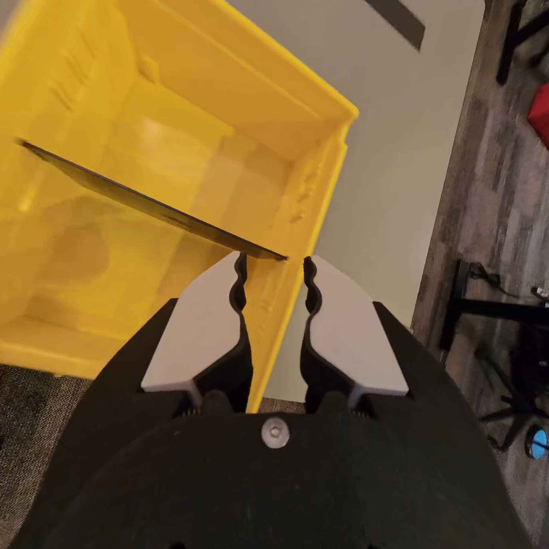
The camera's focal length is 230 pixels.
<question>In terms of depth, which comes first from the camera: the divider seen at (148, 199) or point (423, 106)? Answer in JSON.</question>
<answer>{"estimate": "divider seen at (148, 199)"}</answer>
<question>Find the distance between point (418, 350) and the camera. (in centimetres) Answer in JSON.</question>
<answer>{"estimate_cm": 7}</answer>
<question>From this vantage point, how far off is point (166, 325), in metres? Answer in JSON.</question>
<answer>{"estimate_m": 0.08}</answer>
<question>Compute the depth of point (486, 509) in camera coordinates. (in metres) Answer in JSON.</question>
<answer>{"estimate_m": 0.04}</answer>
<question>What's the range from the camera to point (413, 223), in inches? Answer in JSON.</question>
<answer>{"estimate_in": 15}</answer>
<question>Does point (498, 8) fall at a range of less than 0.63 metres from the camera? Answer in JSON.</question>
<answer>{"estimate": false}</answer>
